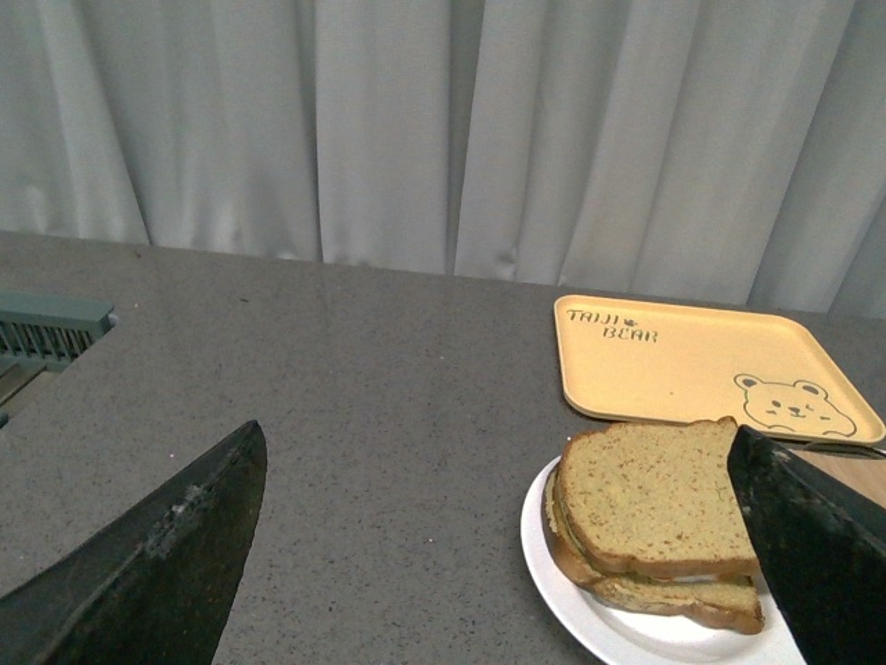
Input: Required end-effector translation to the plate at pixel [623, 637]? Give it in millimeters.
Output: 97 mm to the right, 248 mm down and 114 mm forward to get there.
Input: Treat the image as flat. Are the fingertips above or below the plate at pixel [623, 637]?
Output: The fingertips appear above the plate at pixel [623, 637] in the image.
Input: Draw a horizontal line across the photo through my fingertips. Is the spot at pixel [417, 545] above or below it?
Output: In the photo, the spot at pixel [417, 545] is below the fingertips.
